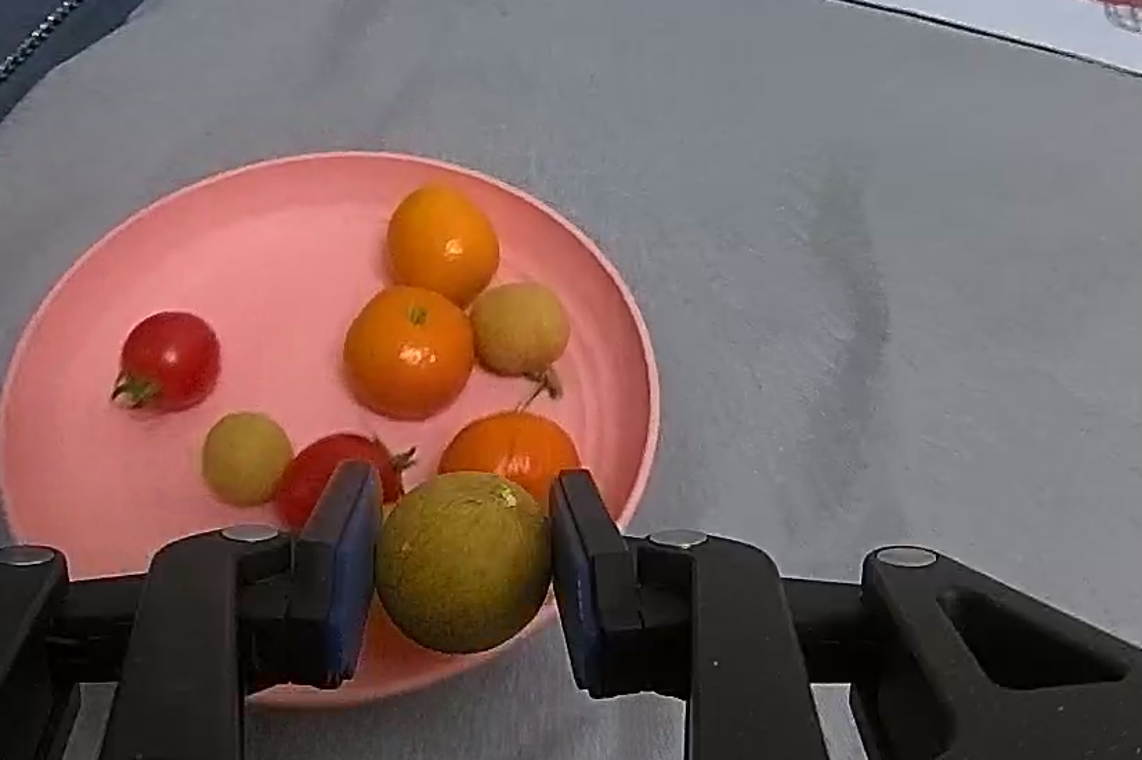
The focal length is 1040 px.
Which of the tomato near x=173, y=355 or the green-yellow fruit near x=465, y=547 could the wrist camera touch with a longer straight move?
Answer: the tomato
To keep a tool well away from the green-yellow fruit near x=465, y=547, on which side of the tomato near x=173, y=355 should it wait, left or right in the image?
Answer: left
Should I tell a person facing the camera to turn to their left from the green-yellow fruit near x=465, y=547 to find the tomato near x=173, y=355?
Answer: no
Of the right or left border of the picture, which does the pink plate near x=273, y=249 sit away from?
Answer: right
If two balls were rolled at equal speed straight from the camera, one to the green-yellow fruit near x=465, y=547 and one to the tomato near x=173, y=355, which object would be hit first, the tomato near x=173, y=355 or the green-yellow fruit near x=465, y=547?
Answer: the green-yellow fruit
